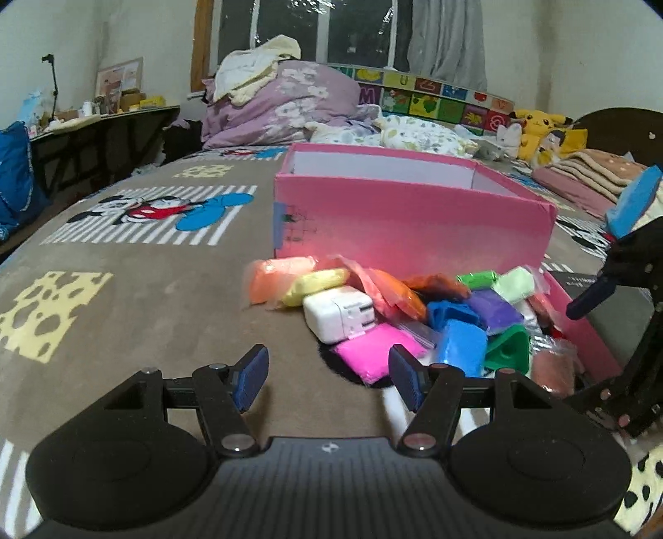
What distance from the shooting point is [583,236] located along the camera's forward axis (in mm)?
521

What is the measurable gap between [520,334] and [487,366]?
0.113ft

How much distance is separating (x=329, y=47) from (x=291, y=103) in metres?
0.686

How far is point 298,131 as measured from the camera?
1115 mm

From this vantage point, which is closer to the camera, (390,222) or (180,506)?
(180,506)

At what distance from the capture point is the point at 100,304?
0.760 ft

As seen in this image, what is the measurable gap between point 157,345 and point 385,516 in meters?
0.212

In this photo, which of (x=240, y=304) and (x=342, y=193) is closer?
(x=342, y=193)

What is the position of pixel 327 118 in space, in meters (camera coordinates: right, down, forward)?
(-0.008, -0.645, 1.158)

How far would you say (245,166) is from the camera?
0.784 m

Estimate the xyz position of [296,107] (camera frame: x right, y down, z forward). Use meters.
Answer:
(-0.132, -0.675, 1.112)

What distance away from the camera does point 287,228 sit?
250 mm

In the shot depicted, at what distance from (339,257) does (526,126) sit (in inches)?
74.72

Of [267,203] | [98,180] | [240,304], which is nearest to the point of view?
[240,304]

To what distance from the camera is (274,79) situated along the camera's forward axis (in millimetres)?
1106

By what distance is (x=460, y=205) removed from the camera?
9.50 inches

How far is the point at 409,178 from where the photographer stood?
16.83 inches

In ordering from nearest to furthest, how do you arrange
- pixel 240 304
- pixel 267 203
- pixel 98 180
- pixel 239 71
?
pixel 240 304, pixel 267 203, pixel 239 71, pixel 98 180

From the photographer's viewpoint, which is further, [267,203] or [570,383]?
[267,203]

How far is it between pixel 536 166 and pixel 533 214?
1500mm

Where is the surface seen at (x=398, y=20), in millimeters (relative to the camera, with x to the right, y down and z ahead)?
(390, -1444, 1275)

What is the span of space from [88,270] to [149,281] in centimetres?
10.1

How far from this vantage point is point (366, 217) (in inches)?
9.69
